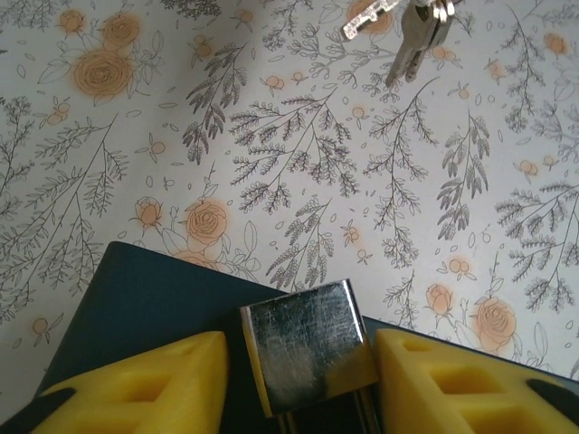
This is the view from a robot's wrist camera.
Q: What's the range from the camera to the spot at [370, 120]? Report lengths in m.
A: Roughly 0.266 meters from the viewpoint.
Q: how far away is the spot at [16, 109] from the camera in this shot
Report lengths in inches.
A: Its depth is about 9.8 inches.
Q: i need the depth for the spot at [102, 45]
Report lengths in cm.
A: The depth is 27.0 centimeters.
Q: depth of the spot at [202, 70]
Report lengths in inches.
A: 10.6 inches from the camera.
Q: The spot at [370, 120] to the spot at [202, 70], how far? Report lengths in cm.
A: ~13.4 centimeters
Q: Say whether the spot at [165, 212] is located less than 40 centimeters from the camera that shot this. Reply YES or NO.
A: YES.
